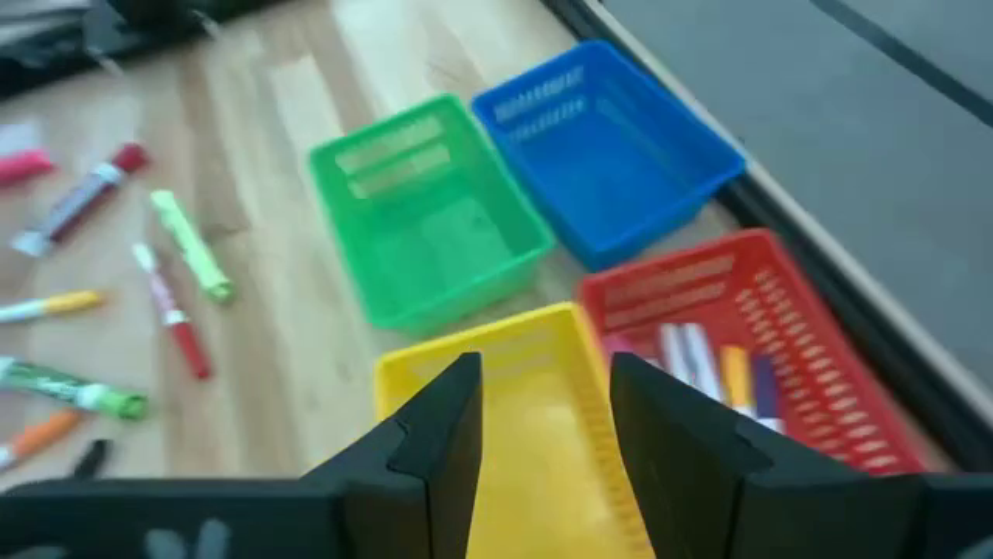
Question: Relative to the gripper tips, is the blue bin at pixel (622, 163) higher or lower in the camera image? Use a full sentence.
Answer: The blue bin at pixel (622, 163) is higher in the camera image.

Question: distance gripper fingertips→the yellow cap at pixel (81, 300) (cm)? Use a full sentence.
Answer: The distance from the fingertips to the yellow cap at pixel (81, 300) is 40.3 centimeters.

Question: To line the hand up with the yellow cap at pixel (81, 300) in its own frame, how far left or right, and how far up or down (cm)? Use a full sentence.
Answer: The alignment correction needed for the yellow cap at pixel (81, 300) in the end effector's frame is 31.4 centimeters to the left and 8.3 centimeters down.

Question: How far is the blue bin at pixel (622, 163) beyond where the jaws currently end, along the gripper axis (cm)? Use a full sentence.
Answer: Measured along the approach axis, the fingertips are short of the blue bin at pixel (622, 163) by 28.9 centimeters.

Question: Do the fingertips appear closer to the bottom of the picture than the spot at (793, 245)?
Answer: Yes.

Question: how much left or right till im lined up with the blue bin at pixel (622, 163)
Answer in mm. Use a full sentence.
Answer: Compared with the fingertips, the blue bin at pixel (622, 163) sits off to the side by 83 millimeters to the right.

